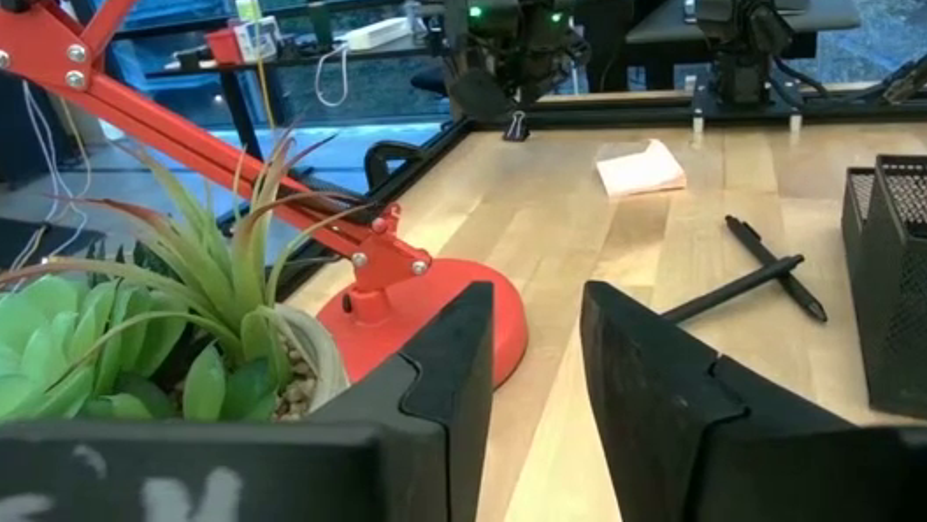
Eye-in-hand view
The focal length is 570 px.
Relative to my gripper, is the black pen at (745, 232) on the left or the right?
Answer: Right
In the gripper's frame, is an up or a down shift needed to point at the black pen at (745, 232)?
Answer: Down
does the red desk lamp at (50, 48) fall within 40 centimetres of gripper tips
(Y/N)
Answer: Y
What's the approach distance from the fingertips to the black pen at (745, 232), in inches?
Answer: About 13 inches
